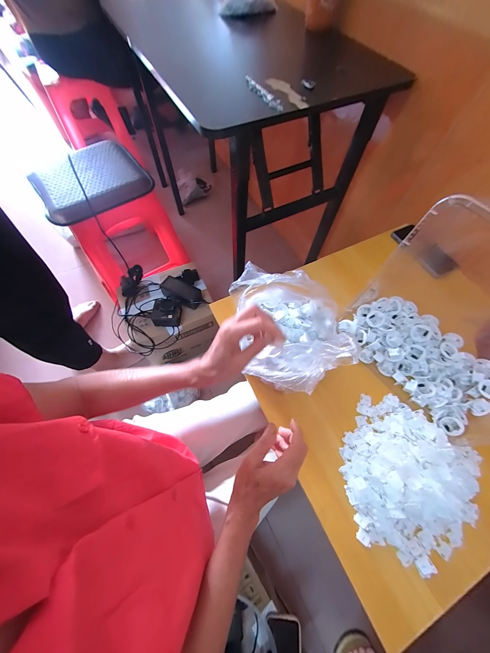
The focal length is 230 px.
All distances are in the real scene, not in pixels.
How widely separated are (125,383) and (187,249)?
129.8 centimetres

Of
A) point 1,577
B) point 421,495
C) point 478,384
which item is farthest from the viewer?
point 478,384

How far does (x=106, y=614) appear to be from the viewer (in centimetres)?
17.8

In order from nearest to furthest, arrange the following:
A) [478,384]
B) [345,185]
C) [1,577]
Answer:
[1,577]
[478,384]
[345,185]

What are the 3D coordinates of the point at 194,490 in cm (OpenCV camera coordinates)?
(-7.8, 25.7, 36.6)

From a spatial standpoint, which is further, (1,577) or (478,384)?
(478,384)

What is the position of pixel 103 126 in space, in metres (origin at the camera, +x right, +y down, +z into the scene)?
(-0.939, -1.328, 1.548)

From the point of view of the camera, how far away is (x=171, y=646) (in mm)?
196

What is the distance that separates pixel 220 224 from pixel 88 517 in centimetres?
147.2

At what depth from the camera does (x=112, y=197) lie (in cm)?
74.8

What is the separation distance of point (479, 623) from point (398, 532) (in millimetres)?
764

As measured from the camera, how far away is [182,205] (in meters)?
1.44

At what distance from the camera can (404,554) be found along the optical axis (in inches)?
13.66

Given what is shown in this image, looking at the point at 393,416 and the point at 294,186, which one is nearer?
the point at 393,416

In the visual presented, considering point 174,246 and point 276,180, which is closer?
point 276,180

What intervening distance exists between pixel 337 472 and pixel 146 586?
0.31m

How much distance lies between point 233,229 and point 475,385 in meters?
0.64

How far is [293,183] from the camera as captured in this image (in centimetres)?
120.6

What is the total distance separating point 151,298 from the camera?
2.530 feet

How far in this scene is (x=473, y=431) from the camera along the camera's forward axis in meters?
0.40

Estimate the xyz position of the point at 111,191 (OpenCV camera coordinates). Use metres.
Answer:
(-0.421, -0.426, 0.735)

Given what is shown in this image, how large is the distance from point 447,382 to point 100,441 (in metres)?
0.56

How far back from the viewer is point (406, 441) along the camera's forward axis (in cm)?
39.3
